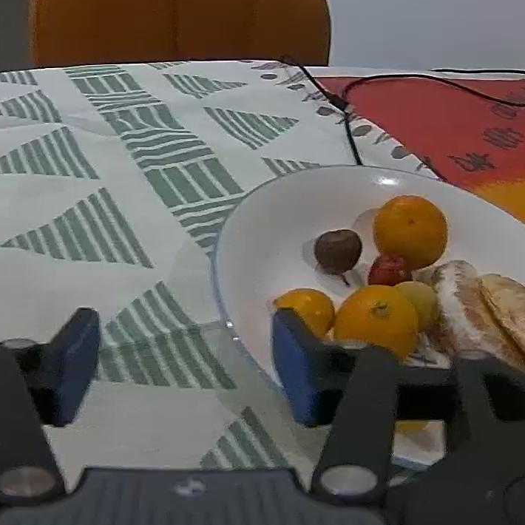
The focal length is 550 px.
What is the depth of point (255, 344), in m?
0.202
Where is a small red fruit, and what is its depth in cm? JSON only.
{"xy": [388, 268], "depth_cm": 26.7}
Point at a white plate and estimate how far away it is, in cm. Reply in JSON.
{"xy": [265, 242], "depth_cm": 27.3}
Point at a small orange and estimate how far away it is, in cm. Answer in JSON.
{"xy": [409, 225], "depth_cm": 27.8}
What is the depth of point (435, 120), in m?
0.522
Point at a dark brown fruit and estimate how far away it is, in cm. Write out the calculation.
Location: (339, 248)
Edge pixels: (313, 252), (361, 252)
Apparent span = 361 − 313 = 48 px
Physical span ≈ 2.6 cm
Depth = focal length × physical span / apparent span = 550 × 2.6 / 48 = 29.8 cm
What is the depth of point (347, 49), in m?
1.240
